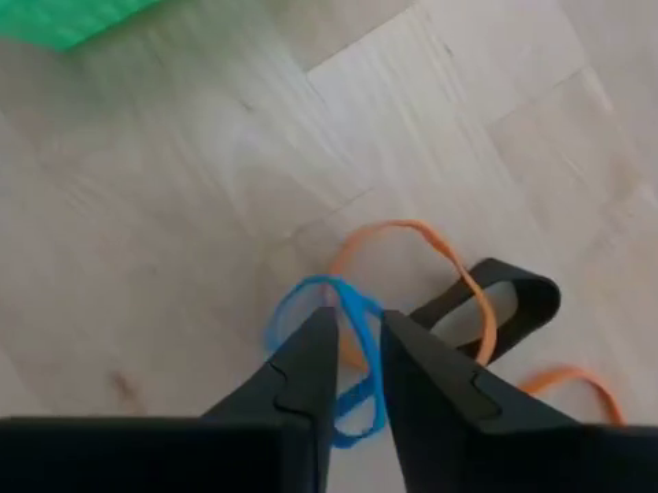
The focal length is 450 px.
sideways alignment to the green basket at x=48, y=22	8 cm left
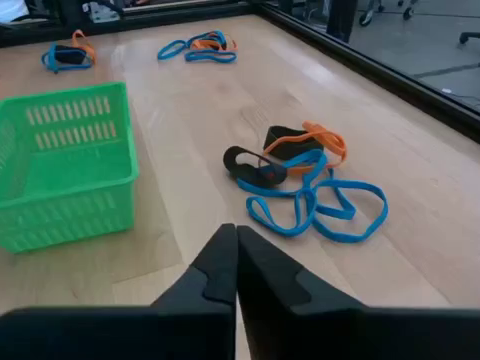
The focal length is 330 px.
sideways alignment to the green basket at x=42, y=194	11 cm left
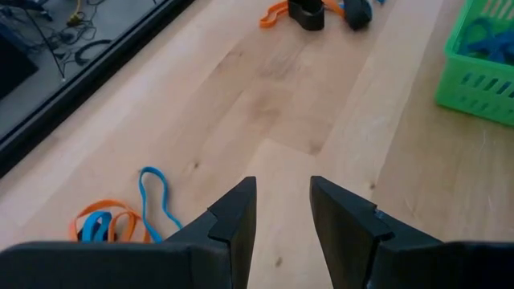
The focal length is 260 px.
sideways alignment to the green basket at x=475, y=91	14 cm right
